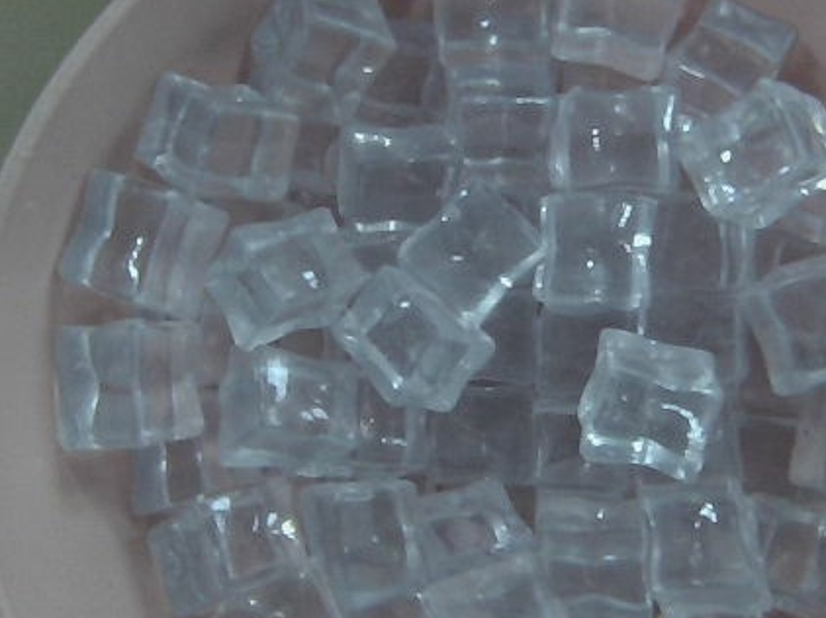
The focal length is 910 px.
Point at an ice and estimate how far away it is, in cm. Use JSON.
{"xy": [141, 249], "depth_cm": 17.8}
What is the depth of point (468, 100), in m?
0.192
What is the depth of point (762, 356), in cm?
19.1
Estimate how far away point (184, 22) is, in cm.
17.4
